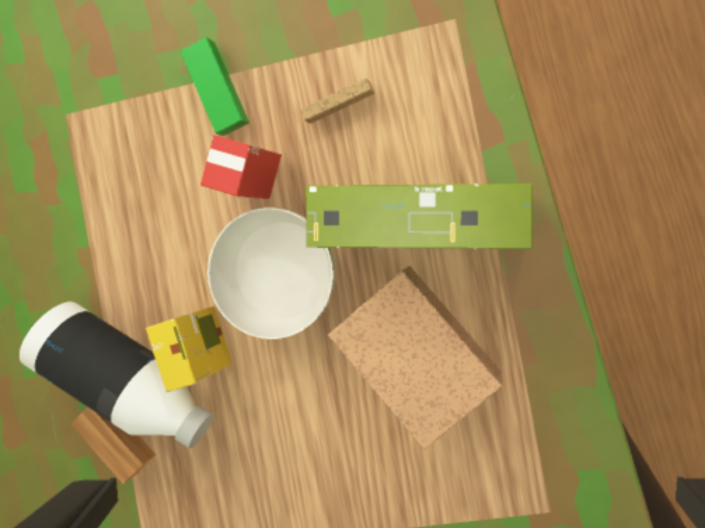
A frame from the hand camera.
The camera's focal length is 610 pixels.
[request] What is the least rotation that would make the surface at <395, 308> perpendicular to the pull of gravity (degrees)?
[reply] 0 deg
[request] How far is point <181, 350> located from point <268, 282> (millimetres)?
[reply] 86 mm
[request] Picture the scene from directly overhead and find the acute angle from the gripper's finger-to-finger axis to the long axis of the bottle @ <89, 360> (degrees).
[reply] 29 deg
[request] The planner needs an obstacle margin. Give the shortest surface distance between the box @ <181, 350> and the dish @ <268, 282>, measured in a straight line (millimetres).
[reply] 17 mm
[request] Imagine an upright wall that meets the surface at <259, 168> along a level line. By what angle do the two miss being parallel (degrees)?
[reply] 0 deg
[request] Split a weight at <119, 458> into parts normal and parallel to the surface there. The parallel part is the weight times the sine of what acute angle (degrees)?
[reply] 0 deg
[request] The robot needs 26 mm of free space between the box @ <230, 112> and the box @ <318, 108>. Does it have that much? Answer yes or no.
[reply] yes
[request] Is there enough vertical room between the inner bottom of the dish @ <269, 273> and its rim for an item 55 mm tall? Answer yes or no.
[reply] no
